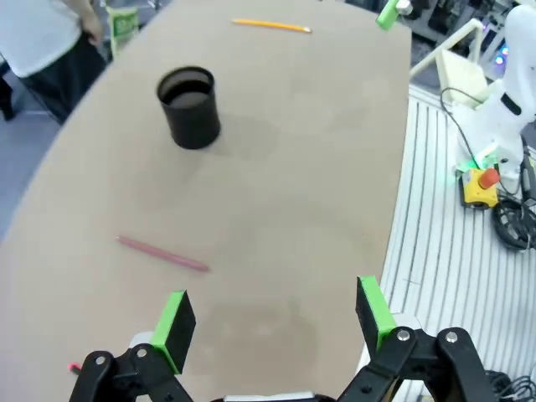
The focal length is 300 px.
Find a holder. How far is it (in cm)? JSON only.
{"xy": [189, 106], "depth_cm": 37.3}
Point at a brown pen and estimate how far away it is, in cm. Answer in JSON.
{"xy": [162, 255], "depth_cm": 39.6}
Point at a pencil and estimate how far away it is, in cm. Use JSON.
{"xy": [270, 25], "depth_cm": 58.9}
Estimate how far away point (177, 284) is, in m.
0.39
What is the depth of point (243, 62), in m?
0.54
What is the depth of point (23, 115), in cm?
158.9
